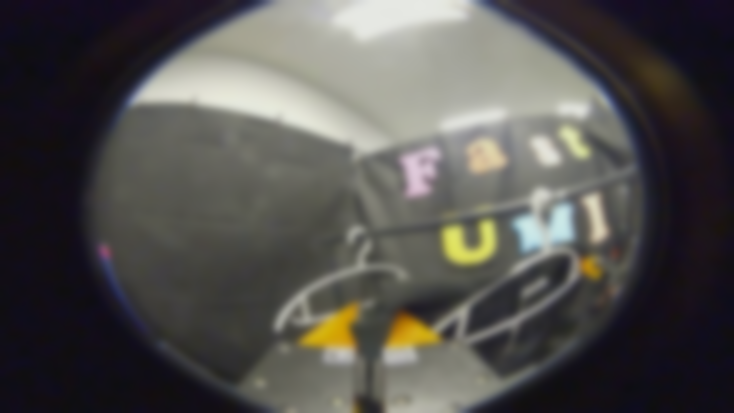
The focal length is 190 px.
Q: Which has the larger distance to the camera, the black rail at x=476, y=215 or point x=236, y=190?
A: Point x=236, y=190.
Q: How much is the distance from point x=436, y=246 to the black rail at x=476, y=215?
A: Roughly 74cm.
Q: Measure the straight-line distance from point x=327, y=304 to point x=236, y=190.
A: Roughly 77cm.
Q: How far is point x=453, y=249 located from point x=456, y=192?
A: Roughly 37cm.
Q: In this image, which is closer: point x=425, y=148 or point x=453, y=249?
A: Point x=453, y=249.
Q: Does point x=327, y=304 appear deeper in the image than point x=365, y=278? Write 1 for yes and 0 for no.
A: 0
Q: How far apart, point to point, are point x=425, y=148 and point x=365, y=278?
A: Roughly 102cm.
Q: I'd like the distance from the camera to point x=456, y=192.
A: Roughly 96cm.
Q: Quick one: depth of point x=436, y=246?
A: Roughly 90cm.
